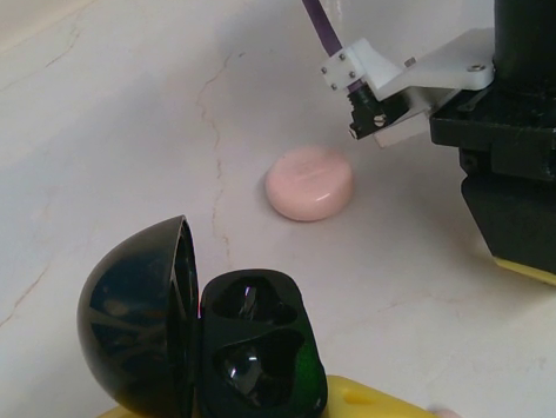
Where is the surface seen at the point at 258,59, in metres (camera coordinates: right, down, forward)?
(-0.017, -0.121, 0.380)

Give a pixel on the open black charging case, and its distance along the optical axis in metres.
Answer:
(250, 373), 0.076 metres

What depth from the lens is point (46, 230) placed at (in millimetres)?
286

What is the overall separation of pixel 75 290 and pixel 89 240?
35 mm

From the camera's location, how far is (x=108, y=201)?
0.966 ft

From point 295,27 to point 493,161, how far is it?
0.290 m

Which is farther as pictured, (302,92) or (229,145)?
(302,92)

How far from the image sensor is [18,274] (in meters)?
0.264

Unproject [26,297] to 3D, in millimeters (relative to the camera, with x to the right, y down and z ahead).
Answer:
(-142, 50, 253)

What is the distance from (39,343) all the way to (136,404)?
205mm

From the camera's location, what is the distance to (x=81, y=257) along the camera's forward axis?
26.6 centimetres

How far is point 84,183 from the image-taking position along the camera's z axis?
310mm

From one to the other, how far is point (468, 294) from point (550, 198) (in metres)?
0.068

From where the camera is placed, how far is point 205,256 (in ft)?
0.834

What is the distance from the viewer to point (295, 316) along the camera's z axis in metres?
0.087

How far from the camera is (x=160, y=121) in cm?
34.3

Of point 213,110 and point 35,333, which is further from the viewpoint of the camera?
point 213,110

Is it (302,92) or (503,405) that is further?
(302,92)
